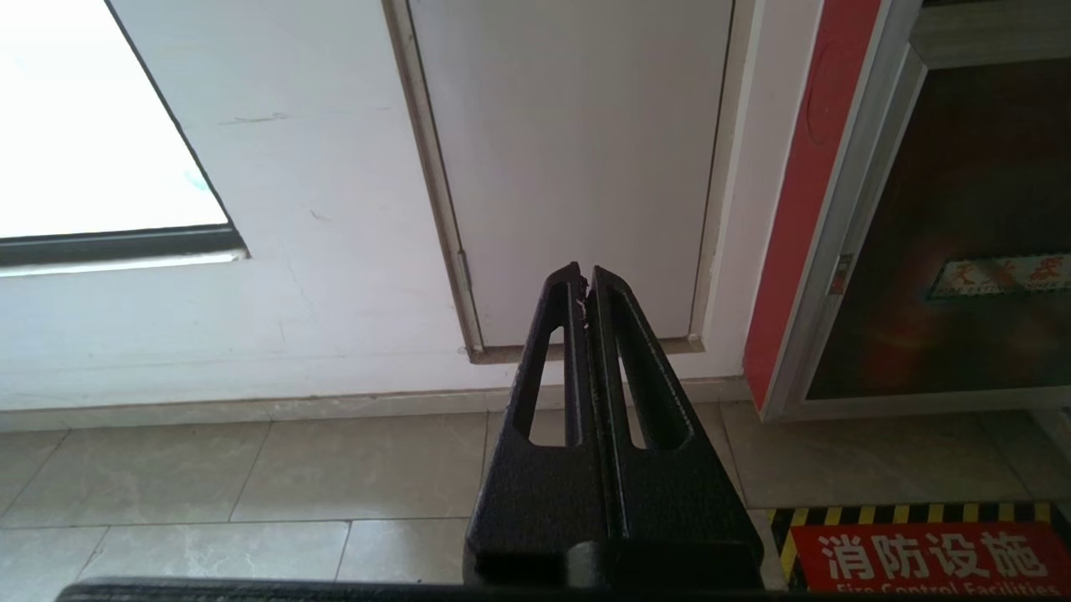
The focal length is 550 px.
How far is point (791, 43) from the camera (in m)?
0.835
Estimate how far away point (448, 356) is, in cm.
133.0
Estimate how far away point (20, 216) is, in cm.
117.8
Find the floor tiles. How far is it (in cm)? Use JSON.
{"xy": [257, 478], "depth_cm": 137.7}
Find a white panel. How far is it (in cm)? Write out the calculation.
Pixel: (577, 167)
Edge pixels: (443, 176), (709, 176)
Apparent size = 709 - 443 = 266 px
Actual size ~ 50.4 cm
Distance = focal length * actual size / apparent size = 550 * 50.4 / 266 = 104.2 cm
